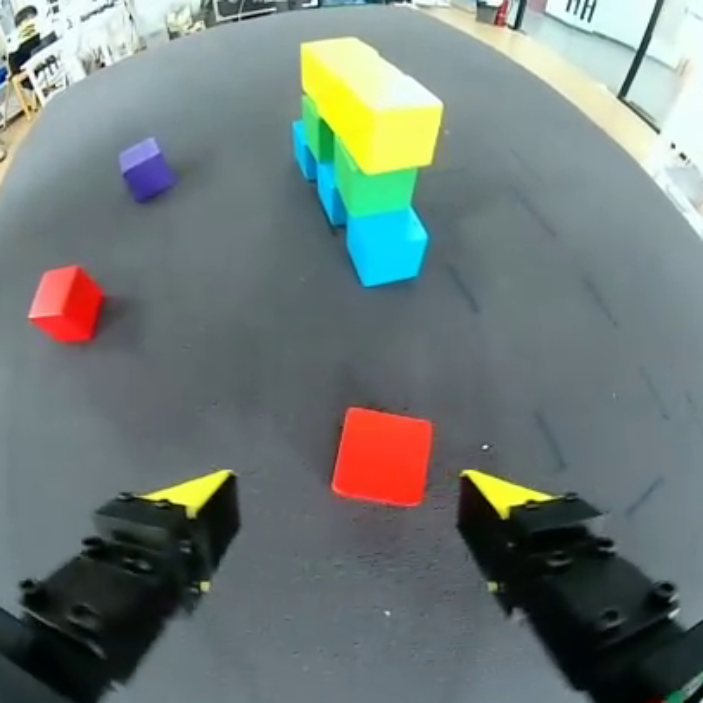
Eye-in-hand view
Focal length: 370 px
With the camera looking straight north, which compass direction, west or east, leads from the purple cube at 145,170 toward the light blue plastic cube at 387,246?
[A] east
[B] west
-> A
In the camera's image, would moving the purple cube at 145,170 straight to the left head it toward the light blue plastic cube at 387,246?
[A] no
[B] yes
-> A
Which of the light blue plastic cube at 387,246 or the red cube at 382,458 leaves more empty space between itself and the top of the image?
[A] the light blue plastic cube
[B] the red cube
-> B
